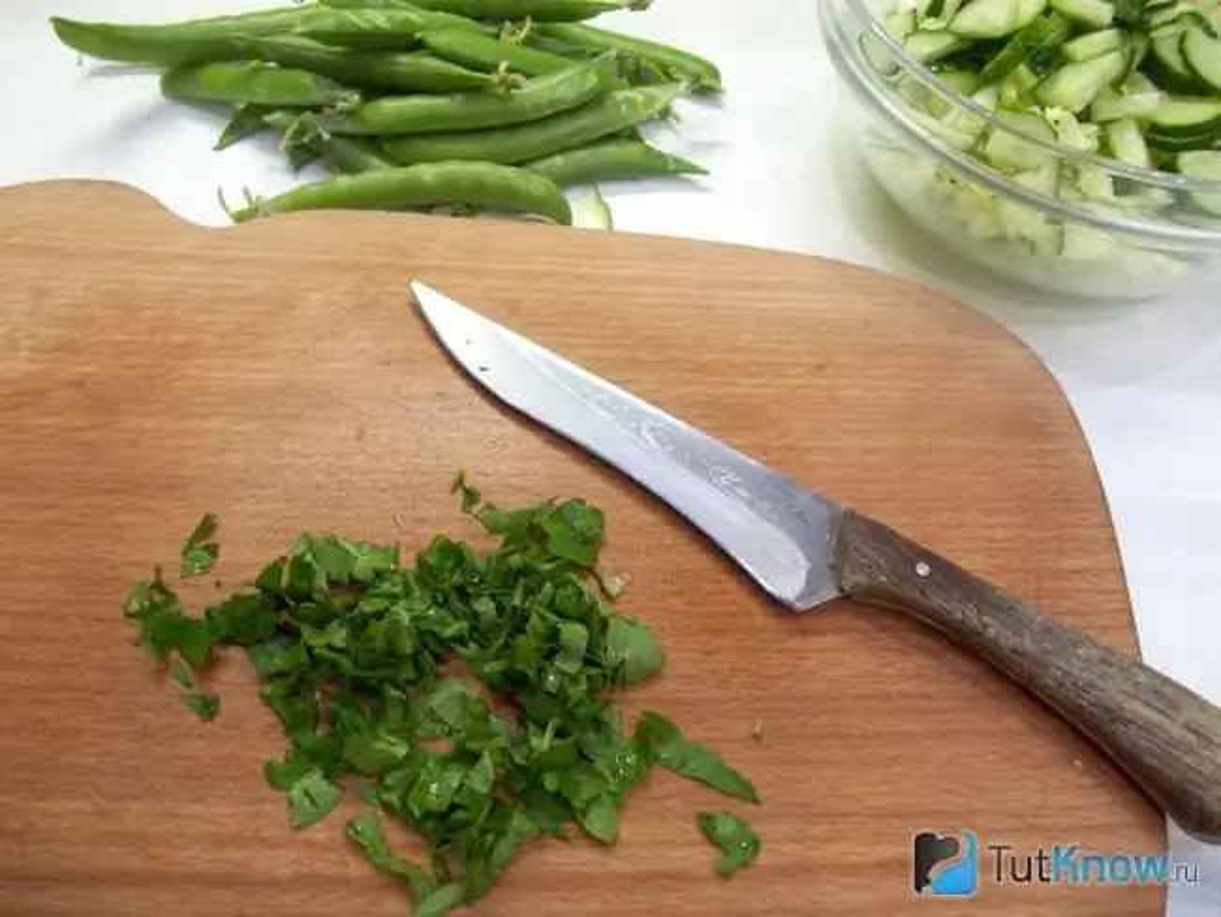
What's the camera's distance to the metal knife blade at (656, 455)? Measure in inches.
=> approximately 18.5 inches
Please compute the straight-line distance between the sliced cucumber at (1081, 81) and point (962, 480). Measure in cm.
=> approximately 11.5 centimetres
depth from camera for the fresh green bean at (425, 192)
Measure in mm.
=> approximately 540 millimetres
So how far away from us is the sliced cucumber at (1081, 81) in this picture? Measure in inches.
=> approximately 20.4 inches
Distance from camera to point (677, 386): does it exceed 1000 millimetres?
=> no
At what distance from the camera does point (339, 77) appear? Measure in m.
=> approximately 0.555 metres
